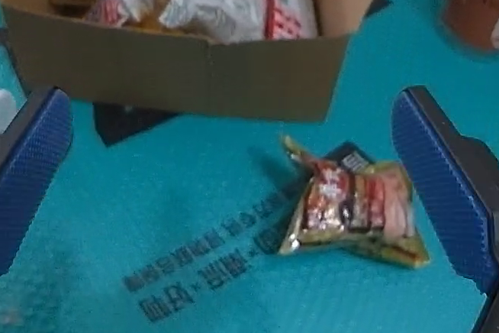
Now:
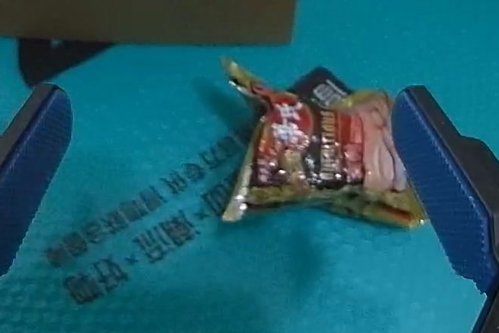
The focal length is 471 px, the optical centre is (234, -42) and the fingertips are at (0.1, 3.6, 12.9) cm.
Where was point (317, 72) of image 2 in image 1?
[346, 145]
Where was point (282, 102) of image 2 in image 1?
[326, 168]
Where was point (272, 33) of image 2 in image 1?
[312, 112]
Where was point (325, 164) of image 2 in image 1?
[356, 214]
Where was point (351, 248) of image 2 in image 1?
[369, 282]
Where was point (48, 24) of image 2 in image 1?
[122, 93]
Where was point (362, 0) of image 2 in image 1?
[384, 87]
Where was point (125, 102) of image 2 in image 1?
[190, 162]
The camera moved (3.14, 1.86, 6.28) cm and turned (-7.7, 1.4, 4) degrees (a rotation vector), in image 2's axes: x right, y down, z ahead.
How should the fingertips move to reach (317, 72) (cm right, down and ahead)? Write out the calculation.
Match in image 1: (346, 145)
Lens distortion: too large to triangulate
Depth ≈ 26.5 cm
Right of the camera ≈ 4.9 cm
Down from the camera ≈ 6.6 cm
From the fingertips = (right, down, depth) - fingertips = (4.9, 6.6, 26.5) - (0.1, 3.6, 12.9) = (4.8, 3.0, 13.6) cm
Between the fingers? no
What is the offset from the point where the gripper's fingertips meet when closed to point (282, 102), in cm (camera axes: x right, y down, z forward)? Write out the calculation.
Match in image 1: (326, 168)
Lens distortion: too large to triangulate
Depth ≈ 19.0 cm
Right of the camera ≈ 2.0 cm
Down from the camera ≈ 6.0 cm
From the fingertips = (right, down, depth) - fingertips = (2.0, 6.0, 19.0) - (0.1, 3.6, 12.9) = (1.9, 2.4, 6.1) cm
Between the fingers? no
